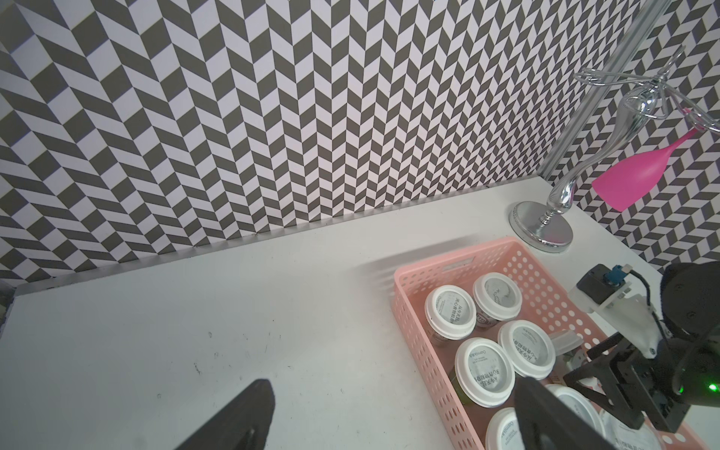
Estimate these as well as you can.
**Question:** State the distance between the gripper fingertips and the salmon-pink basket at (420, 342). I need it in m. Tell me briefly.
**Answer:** roughly 0.250 metres

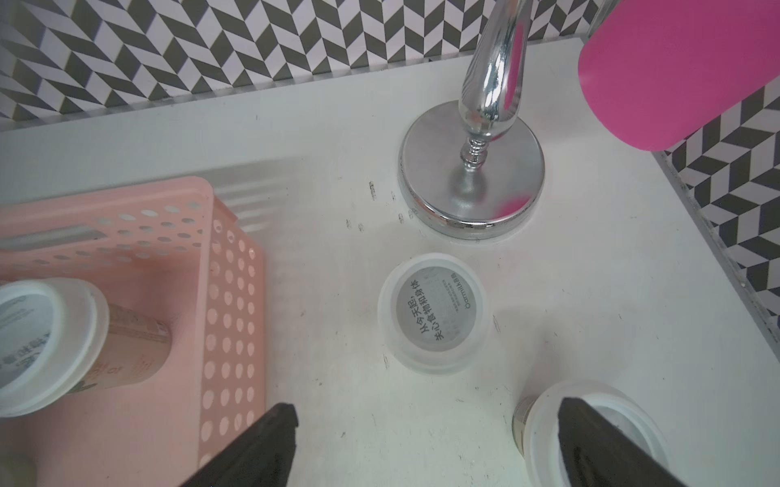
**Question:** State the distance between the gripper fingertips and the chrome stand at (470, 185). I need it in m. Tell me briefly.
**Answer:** roughly 0.213 metres

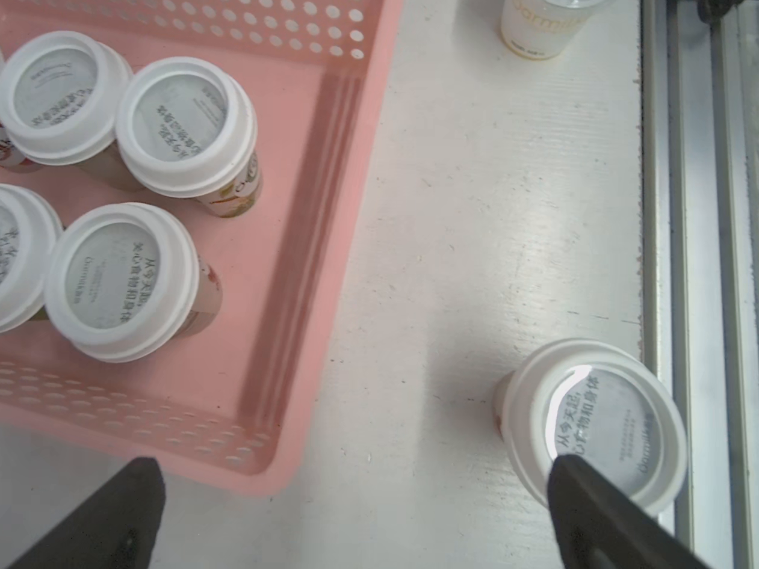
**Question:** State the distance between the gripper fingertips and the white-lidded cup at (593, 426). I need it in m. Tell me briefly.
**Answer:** roughly 0.141 metres

